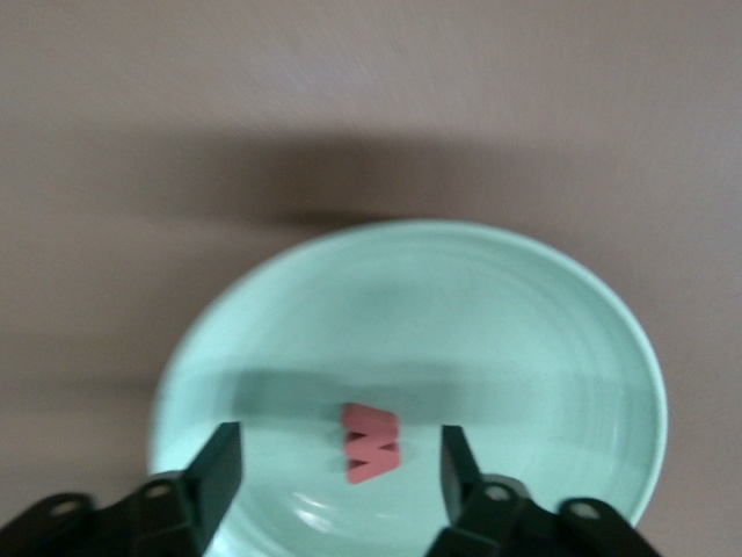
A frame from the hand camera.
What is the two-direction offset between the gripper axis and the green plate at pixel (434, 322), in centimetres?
3.5 centimetres right, 4.1 centimetres up

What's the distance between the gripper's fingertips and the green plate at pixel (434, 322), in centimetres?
5.7 centimetres

